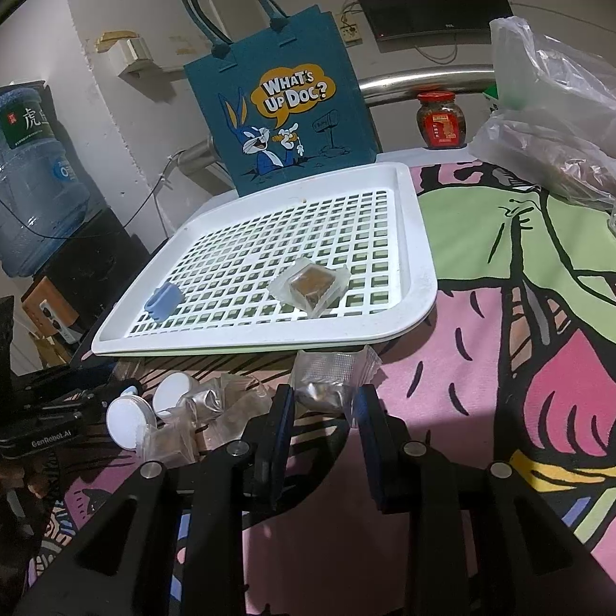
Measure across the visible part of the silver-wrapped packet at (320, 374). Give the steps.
Actual size ≈ 3.4 cm
Endpoints: (292, 369), (366, 383)
Size in pixels = √((366 - 292)² + (383 - 369)²) = 75 px
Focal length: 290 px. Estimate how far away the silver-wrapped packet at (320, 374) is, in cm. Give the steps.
Depth = focal length · actual size / size in pixels = 290 · 3.4 / 75 = 13.1 cm
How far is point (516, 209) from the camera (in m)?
0.212
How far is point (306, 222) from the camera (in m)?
0.292
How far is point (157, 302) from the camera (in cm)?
23.9
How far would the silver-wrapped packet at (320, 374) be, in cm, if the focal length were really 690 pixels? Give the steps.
Depth = focal length · actual size / size in pixels = 690 · 3.4 / 75 = 31.3 cm
